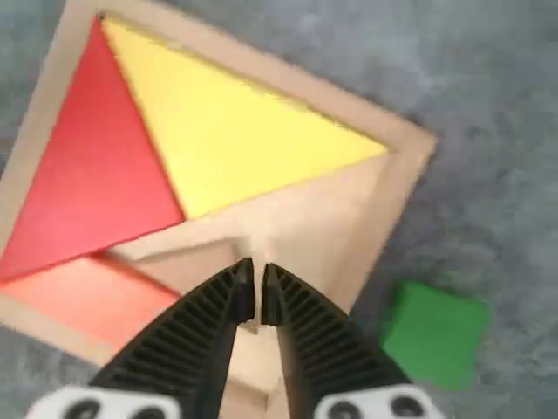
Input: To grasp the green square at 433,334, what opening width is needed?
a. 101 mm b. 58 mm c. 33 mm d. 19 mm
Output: c.
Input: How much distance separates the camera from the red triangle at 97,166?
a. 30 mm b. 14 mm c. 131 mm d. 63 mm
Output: c.
